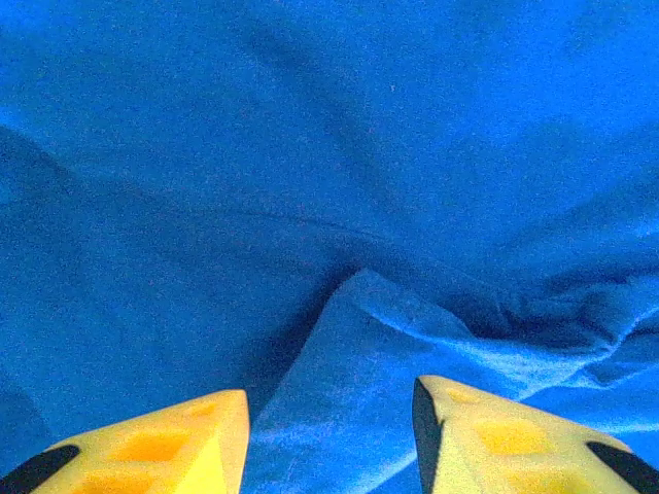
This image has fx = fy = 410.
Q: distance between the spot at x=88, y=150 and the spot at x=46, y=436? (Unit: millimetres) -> 98
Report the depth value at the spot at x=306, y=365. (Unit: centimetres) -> 12.8
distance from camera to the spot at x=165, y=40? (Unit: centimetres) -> 9.9
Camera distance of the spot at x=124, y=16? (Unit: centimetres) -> 9.6
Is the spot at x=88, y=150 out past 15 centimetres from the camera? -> no
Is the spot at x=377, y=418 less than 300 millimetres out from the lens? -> yes
